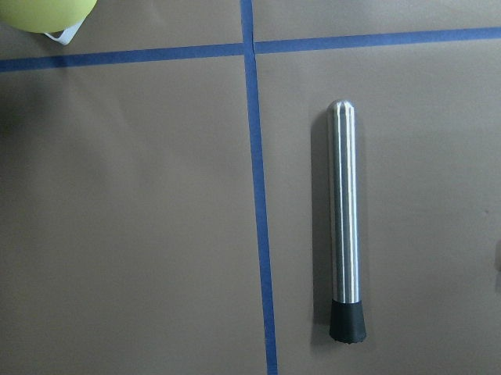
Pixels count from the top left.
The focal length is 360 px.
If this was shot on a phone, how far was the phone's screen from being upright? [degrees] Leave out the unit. 84
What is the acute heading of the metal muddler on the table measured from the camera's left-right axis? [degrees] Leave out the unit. 89
